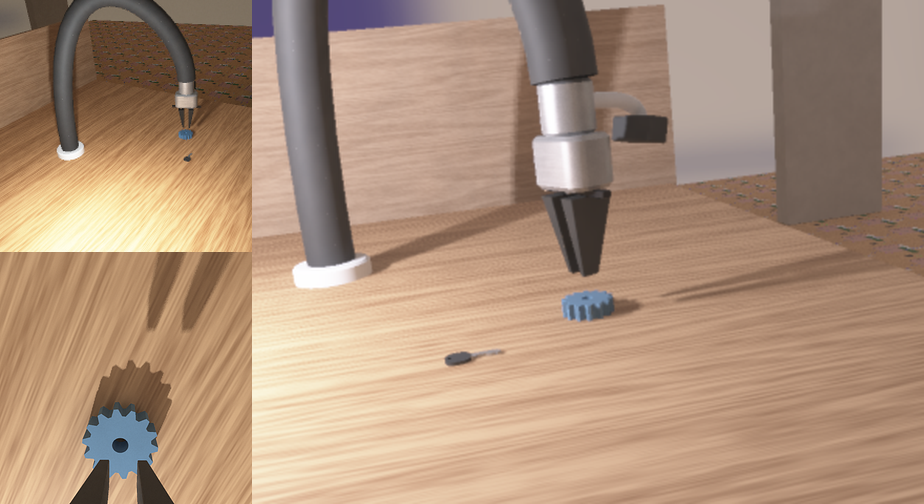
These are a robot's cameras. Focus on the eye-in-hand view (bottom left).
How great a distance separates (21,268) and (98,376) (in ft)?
0.253

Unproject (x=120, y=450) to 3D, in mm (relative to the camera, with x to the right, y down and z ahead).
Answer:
(-3, 46, 143)

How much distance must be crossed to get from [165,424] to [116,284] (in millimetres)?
93

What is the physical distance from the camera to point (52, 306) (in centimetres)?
13.5

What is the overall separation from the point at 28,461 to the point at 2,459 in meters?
0.018

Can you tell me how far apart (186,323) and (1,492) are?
173 millimetres

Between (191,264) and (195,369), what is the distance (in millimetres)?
61

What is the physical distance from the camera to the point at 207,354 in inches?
5.54

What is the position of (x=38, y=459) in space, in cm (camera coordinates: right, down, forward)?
(-6.1, 5.7, 15.7)

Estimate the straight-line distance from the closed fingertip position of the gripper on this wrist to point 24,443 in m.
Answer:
0.078

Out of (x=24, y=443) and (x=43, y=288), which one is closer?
(x=43, y=288)

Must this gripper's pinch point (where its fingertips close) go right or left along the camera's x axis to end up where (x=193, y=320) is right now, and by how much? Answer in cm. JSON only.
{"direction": "right", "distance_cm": 4.2}

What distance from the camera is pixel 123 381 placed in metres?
0.145

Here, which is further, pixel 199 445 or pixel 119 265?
pixel 199 445

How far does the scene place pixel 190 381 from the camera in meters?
0.145

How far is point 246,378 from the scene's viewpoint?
14.4 cm

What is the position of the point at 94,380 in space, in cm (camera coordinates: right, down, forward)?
(-2.0, 0.2, 14.5)

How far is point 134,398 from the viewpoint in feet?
0.483

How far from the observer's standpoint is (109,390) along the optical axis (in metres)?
0.146

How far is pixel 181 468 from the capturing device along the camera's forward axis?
0.518 ft

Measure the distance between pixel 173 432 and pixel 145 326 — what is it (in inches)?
2.88

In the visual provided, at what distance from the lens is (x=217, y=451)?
15.5 centimetres

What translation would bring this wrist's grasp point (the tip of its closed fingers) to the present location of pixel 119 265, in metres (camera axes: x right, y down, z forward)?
(-0.002, -0.114, 0.014)

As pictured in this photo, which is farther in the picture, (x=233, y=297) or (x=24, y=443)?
(x=24, y=443)
